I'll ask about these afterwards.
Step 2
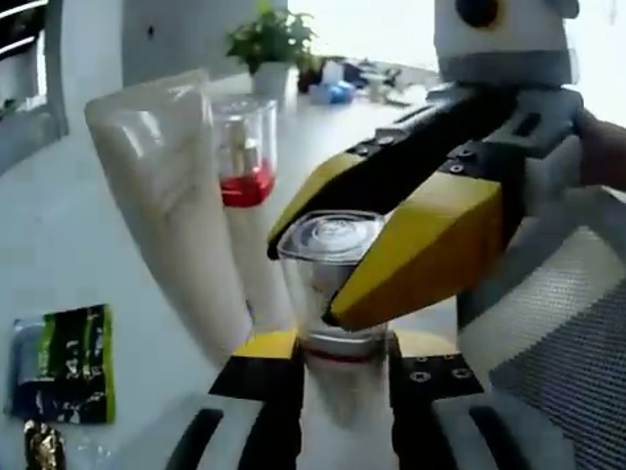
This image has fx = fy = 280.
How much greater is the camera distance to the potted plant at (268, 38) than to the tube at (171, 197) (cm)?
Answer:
~69.8 cm
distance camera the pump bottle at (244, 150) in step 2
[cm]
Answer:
~12.9 cm
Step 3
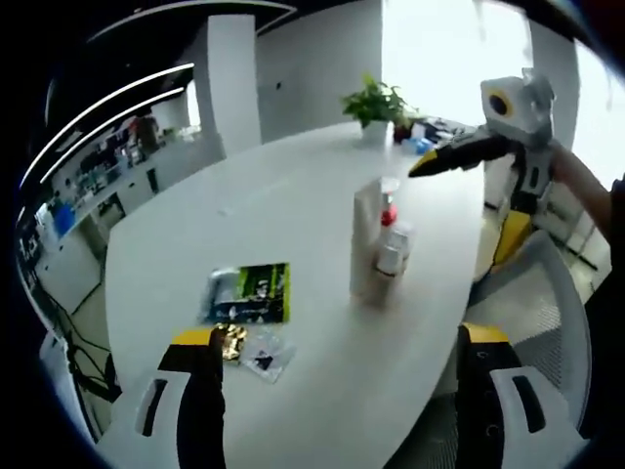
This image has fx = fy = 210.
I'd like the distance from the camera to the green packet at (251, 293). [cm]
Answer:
~31.3 cm
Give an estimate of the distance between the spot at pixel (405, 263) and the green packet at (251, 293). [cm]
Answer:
~24.2 cm
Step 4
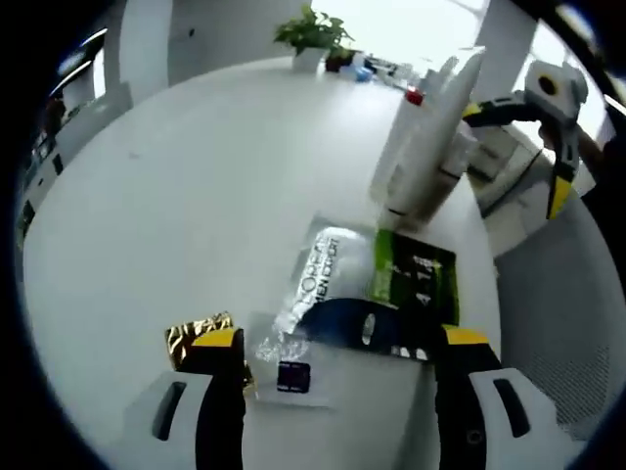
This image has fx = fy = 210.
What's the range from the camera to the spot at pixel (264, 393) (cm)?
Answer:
~10.5 cm
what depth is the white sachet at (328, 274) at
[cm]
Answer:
~16.6 cm
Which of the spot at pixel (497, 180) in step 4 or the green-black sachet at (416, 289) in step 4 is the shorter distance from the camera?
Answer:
The green-black sachet at (416, 289) in step 4
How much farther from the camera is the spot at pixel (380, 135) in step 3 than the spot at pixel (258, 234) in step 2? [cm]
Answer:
80.1 cm
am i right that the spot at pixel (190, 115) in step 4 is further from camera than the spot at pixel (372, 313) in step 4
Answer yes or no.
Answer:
Yes
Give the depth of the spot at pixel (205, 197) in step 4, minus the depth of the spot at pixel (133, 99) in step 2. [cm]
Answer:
12.9 cm
